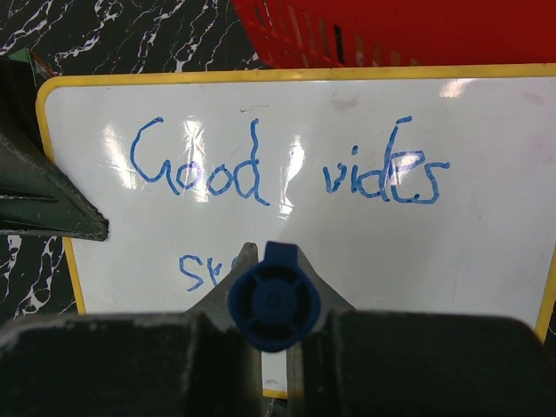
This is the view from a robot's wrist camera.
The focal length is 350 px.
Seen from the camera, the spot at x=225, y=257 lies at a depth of 21.4 cm.
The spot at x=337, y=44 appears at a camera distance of 26.7 cm.
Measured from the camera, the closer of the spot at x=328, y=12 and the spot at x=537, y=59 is the spot at x=537, y=59.
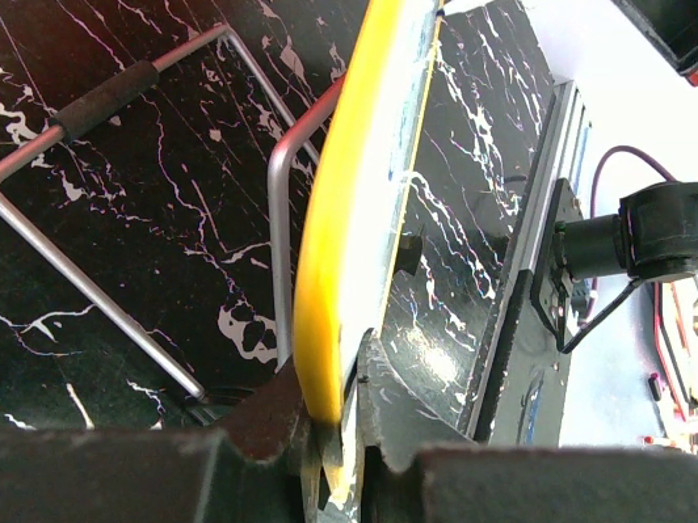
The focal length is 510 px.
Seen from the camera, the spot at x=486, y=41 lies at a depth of 51.9 cm.
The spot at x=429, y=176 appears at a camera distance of 39.1 cm.
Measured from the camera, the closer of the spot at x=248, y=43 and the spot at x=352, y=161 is the spot at x=352, y=161.
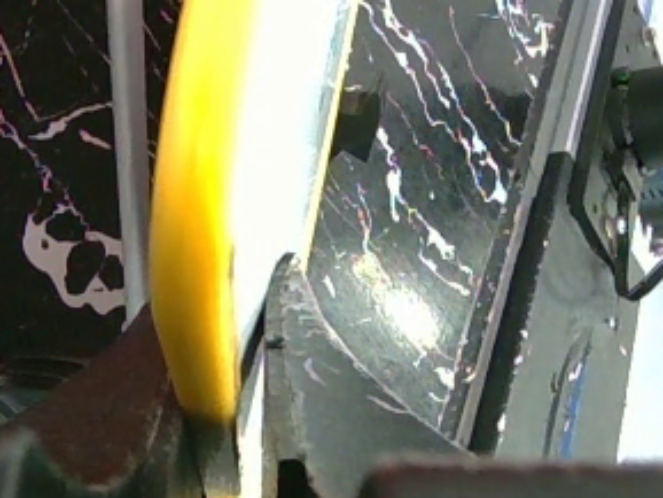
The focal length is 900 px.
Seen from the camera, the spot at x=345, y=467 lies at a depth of 7.9 cm.
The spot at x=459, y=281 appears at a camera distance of 40.7 cm.
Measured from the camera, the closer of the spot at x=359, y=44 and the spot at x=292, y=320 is the spot at x=292, y=320.
